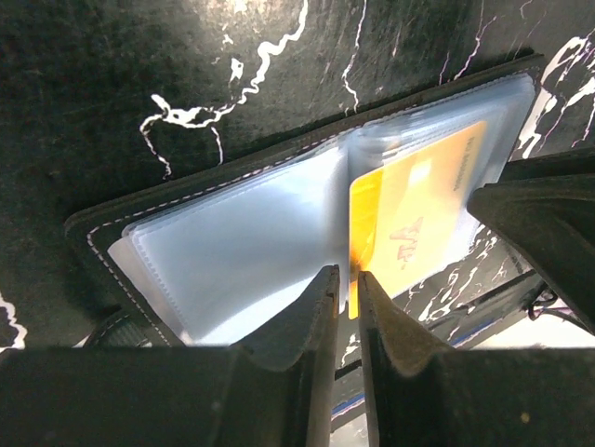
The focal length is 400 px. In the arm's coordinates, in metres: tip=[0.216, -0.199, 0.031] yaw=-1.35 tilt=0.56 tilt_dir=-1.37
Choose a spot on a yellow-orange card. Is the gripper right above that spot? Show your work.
Yellow-orange card: at (404, 196)
Going straight down, the gripper lands at: (334, 260)
Error right in the picture ~ 0.025 m
Error up in the picture ~ 0.027 m
Picture right, in the arm's axes = (cos(yaw), sin(yaw)) = (cos(-1.35), sin(-1.35)) = (0.219, -0.976)
Picture up, in the arm's axes = (-sin(yaw), cos(yaw)) = (0.976, 0.219)
Move = error right * picture right + error up * picture up = 0.025 * (0.219, -0.976) + 0.027 * (0.976, 0.219) = (0.032, -0.018) m
New position = tip + move = (0.216, -0.199) + (0.032, -0.018) = (0.248, -0.217) m
Length of the move = sqrt(0.032**2 + (-0.018)**2) = 0.037 m
Lined up (within 0.02 m)? 0.037 >= 0.02, so no
